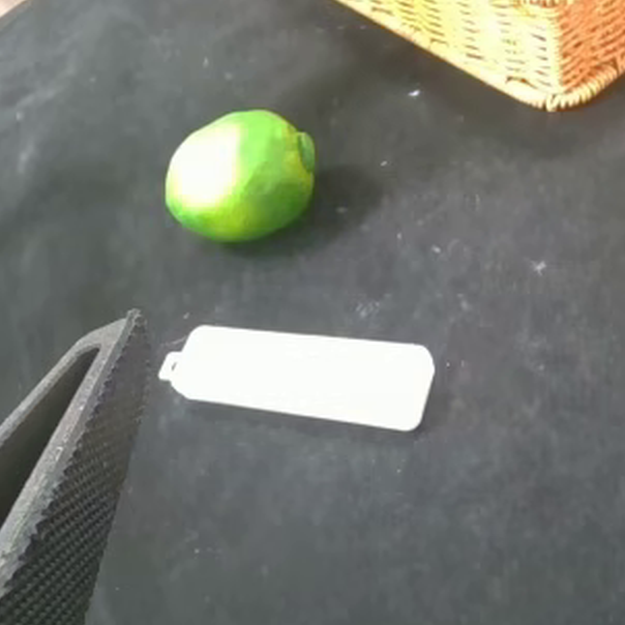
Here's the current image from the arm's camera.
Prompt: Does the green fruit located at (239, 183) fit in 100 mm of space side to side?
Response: yes

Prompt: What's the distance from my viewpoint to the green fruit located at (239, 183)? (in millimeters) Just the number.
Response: 334

